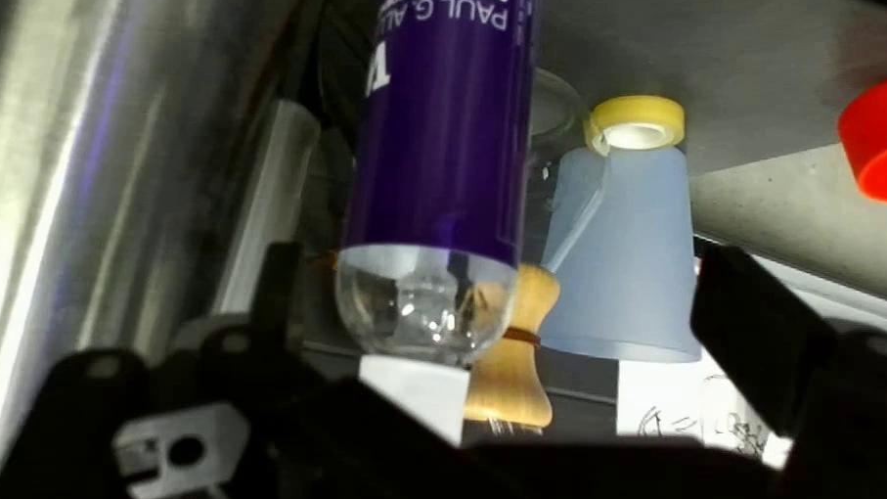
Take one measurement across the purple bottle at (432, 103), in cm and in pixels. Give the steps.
True size ≈ 4.4 cm
Edges: (366, 93), (528, 119)
Apparent size = √((528 - 366)² + (119 - 93)²) = 164 px
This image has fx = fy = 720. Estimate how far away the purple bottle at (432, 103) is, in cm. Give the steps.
Distance from the camera = focal length × true size / apparent size = 720 × 4.4 / 164 = 19.3 cm
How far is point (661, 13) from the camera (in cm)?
29.3
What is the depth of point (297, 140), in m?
0.241
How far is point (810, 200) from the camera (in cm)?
90.6
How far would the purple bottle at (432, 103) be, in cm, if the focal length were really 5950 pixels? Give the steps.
Distance from the camera = focal length × true size / apparent size = 5950 × 4.4 / 164 = 159.6 cm
